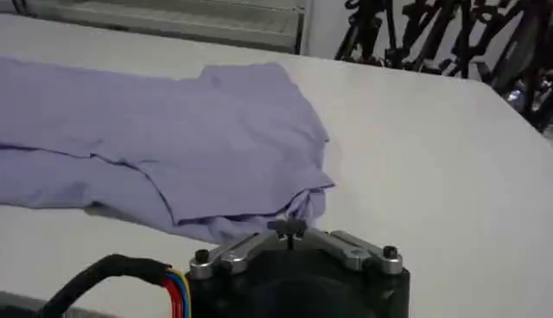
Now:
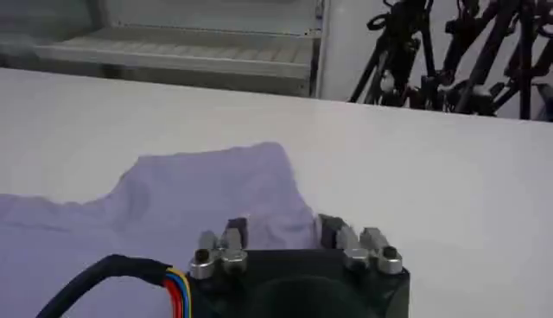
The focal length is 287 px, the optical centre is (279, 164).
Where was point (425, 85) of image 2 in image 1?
[388, 57]
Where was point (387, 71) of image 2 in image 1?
[358, 43]
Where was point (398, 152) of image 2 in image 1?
[345, 86]
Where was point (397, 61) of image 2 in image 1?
[364, 36]
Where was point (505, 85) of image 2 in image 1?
[453, 62]
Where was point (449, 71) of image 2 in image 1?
[406, 46]
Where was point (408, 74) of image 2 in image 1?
[372, 47]
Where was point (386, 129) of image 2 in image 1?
[341, 74]
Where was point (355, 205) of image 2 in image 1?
[316, 106]
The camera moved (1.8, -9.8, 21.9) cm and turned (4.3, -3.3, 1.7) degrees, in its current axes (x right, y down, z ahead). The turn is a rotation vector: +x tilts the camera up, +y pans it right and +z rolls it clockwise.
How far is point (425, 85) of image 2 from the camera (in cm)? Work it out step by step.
In image 1: (388, 57)
Lens distortion: small
Corrected for the turn = (388, 57) rotated by (-4.3, 3.3, -1.7) degrees = (401, 75)
Shift in x = 401 - 425 = -24 px
Pixels from centre = 401 - 279 = 122 px
Depth = (focal length × move right - pixels from centre × move ahead) / shift = (287 × 1.8 - 122 × 21.9) / (-24) = (516.6 - 2671.8) / (-24) = -2155.2 / (-24) = 89.8 cm
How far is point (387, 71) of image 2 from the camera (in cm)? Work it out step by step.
In image 1: (358, 43)
Lens distortion: small
Corrected for the turn = (358, 43) rotated by (-4.3, 3.3, -1.7) degrees = (370, 63)
Shift in x = 370 - 387 = -17 px
Pixels from centre = 370 - 279 = 91 px
Depth = (focal length × move right - pixels from centre × move ahead) / shift = (287 × 1.8 - 91 × 21.9) / (-17) = (516.6 - 1992.9) / (-17) = -1476.3 / (-17) = 86.8 cm
